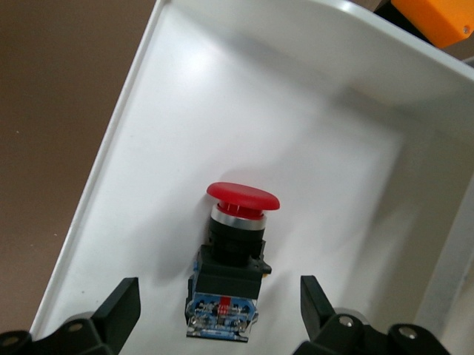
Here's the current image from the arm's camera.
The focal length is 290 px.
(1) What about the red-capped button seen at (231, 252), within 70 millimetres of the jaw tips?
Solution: Yep.
